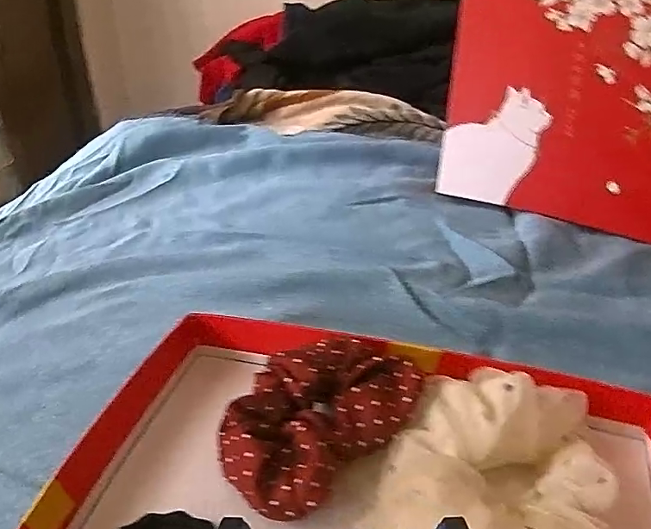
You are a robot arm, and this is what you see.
Point x=612, y=421 lies at roughly 9.1 inches from the camera.
From the camera's viewpoint, the farther of point x=477, y=118 and point x=515, y=252 is point x=477, y=118.
Measured in 3D, the distance from point x=612, y=421 to point x=625, y=482 is 1.5 inches.
The camera's distance to point x=649, y=103 comes out to 15.8 inches.
The offset in depth of point x=440, y=222 relative to point x=625, y=482 is 9.7 inches.
Point x=129, y=493 is at a depth of 8.3 inches.
